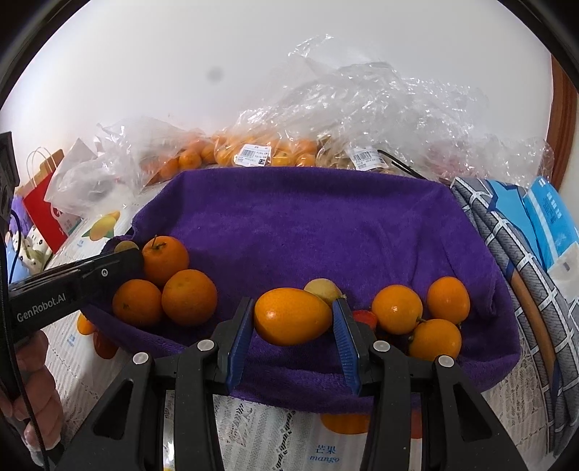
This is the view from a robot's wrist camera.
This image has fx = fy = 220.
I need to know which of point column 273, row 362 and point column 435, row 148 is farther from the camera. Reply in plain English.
It would be point column 435, row 148.
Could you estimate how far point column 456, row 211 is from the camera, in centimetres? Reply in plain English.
Looks like 17.9 centimeters.
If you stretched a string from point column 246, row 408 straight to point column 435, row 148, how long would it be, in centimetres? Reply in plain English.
Roughly 39.2 centimeters.
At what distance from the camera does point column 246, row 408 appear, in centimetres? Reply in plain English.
It's about 10.6 centimeters away.
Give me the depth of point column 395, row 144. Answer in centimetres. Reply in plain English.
26.8 centimeters, roughly.
